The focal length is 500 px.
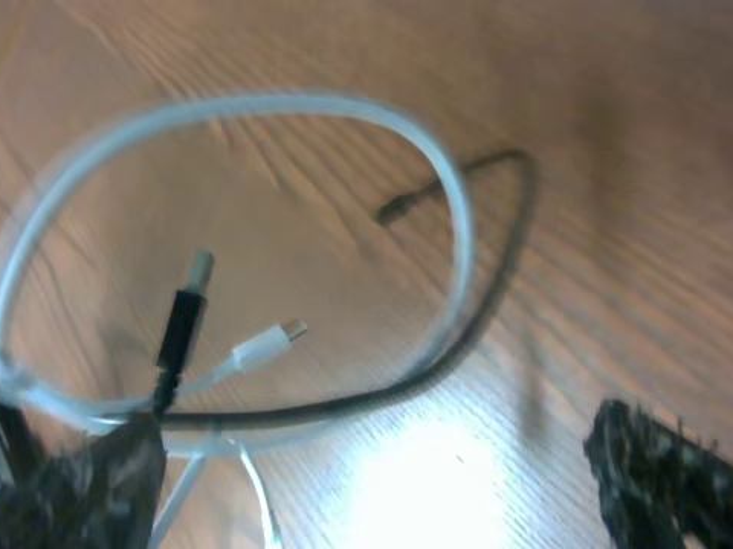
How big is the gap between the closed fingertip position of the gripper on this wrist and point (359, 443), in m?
0.222

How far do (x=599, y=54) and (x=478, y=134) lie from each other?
7.2 cm

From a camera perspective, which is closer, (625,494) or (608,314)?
(625,494)

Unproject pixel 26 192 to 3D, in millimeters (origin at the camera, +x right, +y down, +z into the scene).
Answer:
(-409, -98, 588)

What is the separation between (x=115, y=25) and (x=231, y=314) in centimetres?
36.8

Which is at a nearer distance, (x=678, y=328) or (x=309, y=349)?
(x=678, y=328)

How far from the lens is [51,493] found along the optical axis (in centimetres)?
6.4

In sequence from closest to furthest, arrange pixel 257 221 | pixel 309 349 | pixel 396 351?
pixel 396 351, pixel 309 349, pixel 257 221

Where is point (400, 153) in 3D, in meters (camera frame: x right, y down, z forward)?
(0.022, -0.077, 0.312)

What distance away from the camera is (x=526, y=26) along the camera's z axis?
278mm

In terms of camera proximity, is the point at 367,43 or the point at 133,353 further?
the point at 133,353

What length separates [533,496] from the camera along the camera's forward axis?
249 millimetres

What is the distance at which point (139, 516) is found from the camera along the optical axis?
86 mm

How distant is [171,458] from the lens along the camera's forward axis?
1.302ft

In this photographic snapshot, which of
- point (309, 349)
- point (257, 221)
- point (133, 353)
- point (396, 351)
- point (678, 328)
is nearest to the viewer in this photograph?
point (678, 328)

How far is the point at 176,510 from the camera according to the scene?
1.272 feet

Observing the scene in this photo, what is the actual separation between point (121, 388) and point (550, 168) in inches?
15.75

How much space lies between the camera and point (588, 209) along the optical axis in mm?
250

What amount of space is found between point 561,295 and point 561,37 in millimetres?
140

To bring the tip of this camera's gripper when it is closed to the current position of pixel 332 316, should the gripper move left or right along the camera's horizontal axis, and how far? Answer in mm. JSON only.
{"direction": "left", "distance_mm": 22}

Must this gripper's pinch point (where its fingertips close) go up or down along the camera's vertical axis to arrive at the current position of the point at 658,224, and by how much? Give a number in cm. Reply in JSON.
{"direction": "up", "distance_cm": 5.8}

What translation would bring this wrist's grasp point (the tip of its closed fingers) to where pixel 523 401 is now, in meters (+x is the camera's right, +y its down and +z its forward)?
(0.082, 0.032, 0.162)

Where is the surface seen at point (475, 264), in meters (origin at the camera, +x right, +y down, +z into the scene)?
(0.061, -0.006, 0.278)

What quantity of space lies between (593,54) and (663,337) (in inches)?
5.85

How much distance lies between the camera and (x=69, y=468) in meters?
0.069

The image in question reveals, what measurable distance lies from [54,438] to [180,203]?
283mm

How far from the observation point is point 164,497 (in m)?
0.397
